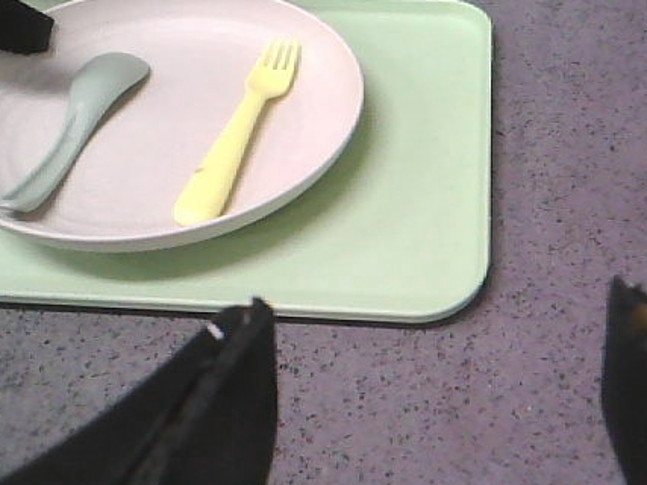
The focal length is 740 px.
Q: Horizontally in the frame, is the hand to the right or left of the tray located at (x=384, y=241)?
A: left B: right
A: B
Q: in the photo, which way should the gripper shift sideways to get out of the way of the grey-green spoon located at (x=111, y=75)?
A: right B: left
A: A
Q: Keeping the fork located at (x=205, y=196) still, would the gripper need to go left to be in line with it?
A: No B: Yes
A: B
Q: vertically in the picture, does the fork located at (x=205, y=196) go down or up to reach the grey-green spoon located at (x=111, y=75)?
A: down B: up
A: B
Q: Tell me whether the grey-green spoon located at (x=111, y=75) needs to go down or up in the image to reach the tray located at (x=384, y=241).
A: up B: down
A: B
